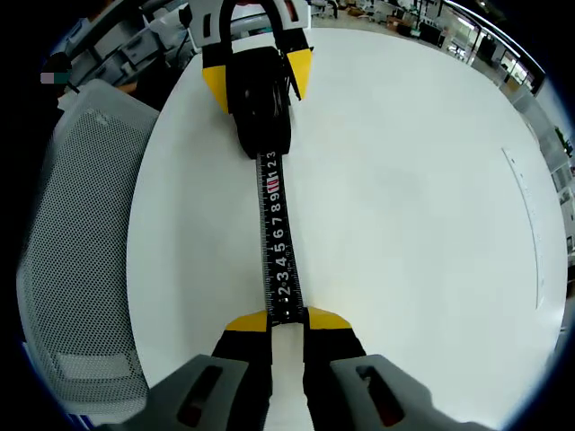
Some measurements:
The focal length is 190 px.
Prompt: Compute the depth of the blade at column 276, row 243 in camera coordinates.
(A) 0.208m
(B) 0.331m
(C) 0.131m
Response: C

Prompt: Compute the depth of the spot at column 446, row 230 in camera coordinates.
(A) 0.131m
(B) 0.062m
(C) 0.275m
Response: A

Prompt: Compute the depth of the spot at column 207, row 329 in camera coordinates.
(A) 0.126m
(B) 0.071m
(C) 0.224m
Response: A

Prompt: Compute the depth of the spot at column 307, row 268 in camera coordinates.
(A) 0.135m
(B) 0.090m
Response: A

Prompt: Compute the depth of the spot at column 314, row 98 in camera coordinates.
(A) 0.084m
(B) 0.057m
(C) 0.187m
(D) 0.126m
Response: C

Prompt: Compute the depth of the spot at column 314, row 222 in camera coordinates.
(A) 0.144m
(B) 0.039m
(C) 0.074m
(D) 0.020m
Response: A

